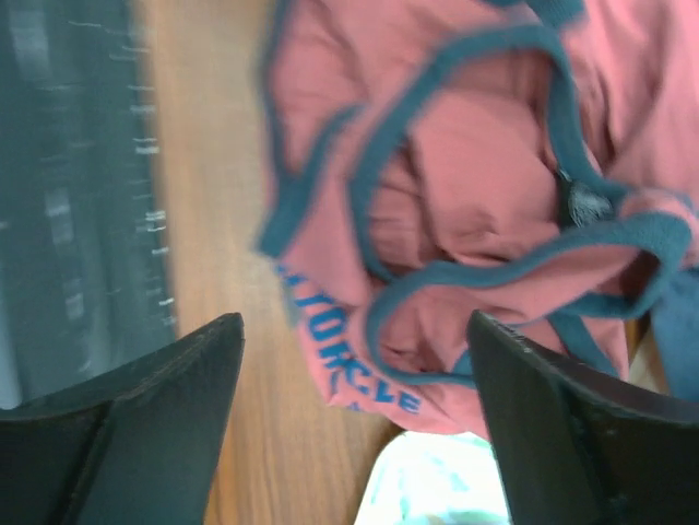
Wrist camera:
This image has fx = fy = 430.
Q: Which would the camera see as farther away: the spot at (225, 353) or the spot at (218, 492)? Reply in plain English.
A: The spot at (218, 492) sits farther back.
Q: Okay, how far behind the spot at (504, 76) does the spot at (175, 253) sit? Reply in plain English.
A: About 0.08 meters further away.
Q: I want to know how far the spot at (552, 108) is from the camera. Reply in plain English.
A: It's 0.21 meters away.
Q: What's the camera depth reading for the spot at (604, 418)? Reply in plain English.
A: It's 0.07 meters away.
